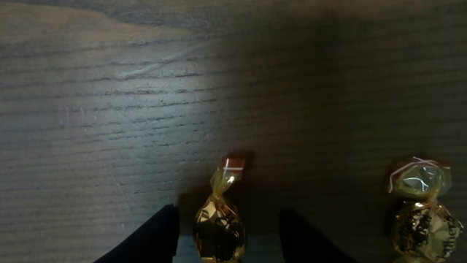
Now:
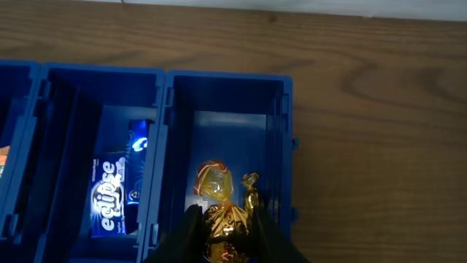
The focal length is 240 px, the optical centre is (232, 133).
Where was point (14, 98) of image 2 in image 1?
out of view
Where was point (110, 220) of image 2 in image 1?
out of view
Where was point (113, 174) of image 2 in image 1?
out of view
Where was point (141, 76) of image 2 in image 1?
out of view
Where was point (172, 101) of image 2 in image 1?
out of view
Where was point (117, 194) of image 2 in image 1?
out of view
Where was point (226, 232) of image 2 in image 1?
moved
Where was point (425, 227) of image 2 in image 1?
out of view
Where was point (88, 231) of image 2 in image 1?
out of view
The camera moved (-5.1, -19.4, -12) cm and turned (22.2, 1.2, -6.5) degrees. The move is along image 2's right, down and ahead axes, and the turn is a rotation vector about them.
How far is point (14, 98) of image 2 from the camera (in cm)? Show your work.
Match in image 1: out of view, so can't triangulate
Estimated depth ~ 25.2 cm
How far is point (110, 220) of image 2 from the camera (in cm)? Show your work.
Match in image 1: out of view, so can't triangulate
Estimated depth ~ 21.2 cm
